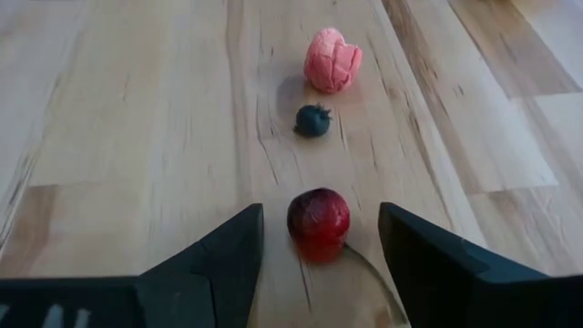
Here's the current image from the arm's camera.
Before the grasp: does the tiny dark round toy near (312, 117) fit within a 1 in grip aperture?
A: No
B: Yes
B
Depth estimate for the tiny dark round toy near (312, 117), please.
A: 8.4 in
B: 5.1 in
B
